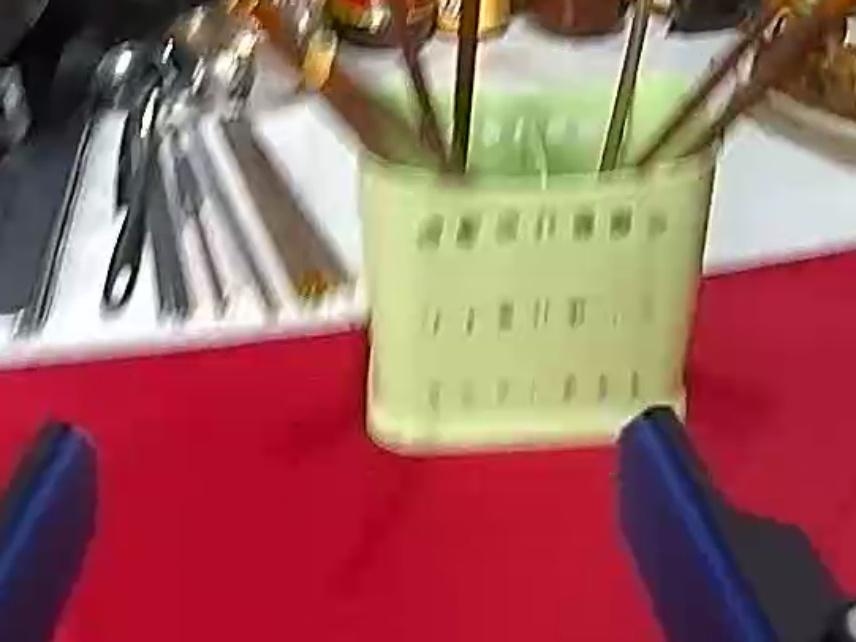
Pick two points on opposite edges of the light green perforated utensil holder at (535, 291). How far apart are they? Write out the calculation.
Actual size ~ 15.2 cm
Opposite edges: (535, 94), (546, 445)
Apparent size = sqrt((546 - 535)**2 + (445 - 94)**2) = 351 px
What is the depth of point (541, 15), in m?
0.819
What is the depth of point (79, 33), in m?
0.839
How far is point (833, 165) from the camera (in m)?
0.597
